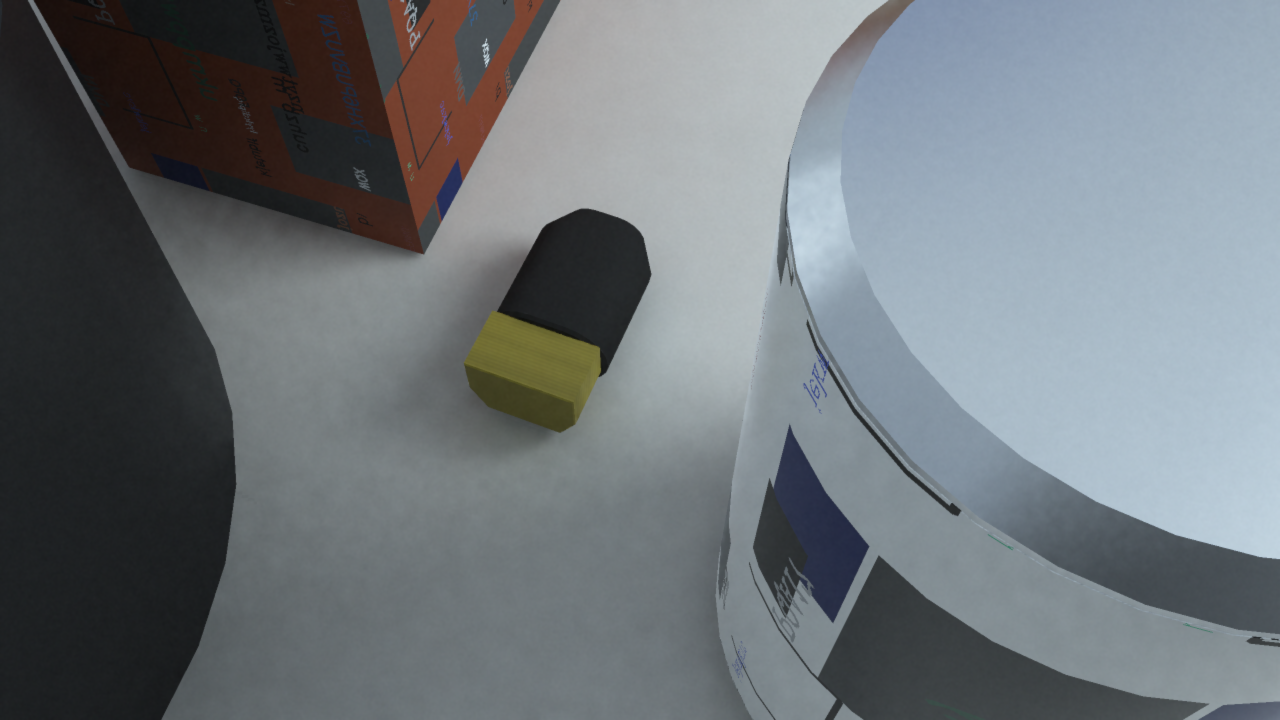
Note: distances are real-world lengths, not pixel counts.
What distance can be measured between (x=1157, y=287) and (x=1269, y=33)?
0.03m

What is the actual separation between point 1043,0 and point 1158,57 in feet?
0.04

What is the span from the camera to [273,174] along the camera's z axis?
0.22 meters

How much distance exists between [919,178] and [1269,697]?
52 mm

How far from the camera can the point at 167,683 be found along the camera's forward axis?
183 millimetres

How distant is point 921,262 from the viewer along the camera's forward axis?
95mm

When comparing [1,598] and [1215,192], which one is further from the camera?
[1,598]

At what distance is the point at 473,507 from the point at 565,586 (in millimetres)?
22

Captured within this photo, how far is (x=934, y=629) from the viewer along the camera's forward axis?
0.11 meters

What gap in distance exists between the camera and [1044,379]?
89mm

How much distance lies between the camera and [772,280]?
0.371 feet

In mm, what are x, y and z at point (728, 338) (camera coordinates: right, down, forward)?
(17, -4, 220)

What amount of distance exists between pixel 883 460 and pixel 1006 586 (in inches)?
0.54

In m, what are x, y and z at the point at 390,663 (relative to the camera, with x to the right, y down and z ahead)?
(-0.040, 0.049, 0.189)

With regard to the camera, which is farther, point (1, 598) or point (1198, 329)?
point (1, 598)

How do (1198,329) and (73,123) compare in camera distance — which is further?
(73,123)

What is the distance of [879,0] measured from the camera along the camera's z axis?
26.5cm

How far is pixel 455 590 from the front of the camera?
195 mm

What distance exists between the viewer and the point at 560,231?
0.697 feet

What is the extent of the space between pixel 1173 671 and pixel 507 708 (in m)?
0.12

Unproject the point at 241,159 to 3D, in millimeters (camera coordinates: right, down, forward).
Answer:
(-75, -38, 221)
